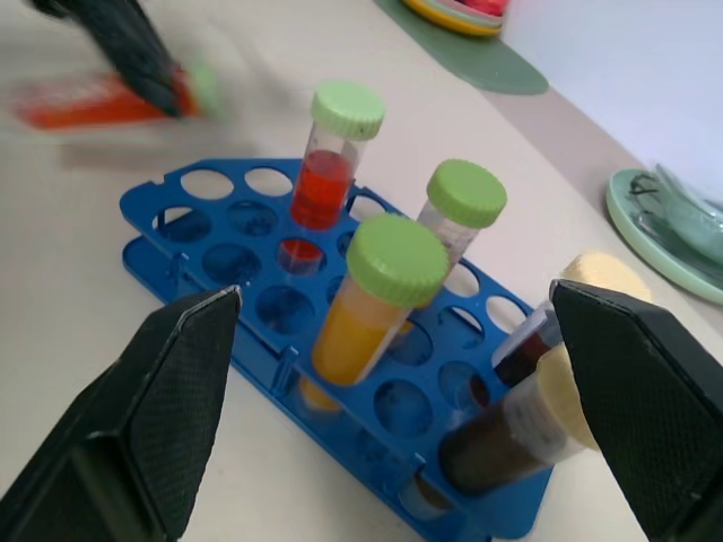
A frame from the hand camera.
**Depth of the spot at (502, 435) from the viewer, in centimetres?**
15.7 cm

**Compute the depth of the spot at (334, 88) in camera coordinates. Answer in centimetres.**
21.1 cm

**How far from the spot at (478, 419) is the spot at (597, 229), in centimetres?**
33.7 cm

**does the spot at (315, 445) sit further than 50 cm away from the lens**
no

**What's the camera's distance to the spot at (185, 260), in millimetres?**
212 mm

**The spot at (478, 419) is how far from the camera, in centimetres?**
17.3 cm

